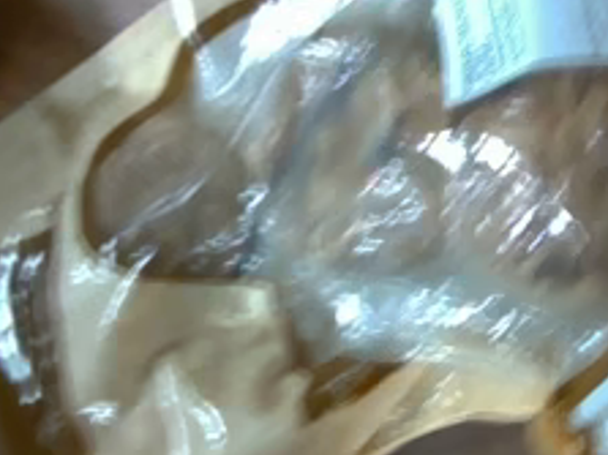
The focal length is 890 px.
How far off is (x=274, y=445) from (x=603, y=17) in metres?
0.109

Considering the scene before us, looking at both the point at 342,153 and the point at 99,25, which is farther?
the point at 99,25

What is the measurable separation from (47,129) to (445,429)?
0.440 feet

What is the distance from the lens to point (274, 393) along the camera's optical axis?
0.192m

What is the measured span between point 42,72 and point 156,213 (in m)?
0.068

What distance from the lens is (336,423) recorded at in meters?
0.188

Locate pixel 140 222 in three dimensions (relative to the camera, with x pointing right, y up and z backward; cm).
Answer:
(-3.7, 0.1, -21.5)

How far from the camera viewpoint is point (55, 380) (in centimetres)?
22.5

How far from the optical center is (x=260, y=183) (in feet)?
0.658

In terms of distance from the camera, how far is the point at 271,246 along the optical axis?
7.78 inches

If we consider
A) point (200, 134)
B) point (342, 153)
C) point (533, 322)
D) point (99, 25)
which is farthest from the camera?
point (99, 25)

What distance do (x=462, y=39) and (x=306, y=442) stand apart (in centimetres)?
8.9

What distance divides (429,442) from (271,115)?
0.080m

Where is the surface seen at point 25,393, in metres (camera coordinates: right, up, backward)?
(-0.066, -0.040, -0.232)

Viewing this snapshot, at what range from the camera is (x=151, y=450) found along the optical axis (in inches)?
8.06

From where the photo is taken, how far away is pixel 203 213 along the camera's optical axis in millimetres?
208

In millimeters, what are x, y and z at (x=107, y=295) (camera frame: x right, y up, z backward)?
(-43, -15, -213)

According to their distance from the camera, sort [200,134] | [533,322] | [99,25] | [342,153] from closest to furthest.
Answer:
[533,322]
[342,153]
[200,134]
[99,25]

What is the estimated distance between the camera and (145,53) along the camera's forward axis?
9.12 inches

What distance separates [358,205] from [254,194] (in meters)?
0.028

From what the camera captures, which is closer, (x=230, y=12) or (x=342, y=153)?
(x=342, y=153)

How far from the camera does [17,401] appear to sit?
9.17 inches

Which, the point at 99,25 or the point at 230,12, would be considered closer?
the point at 230,12
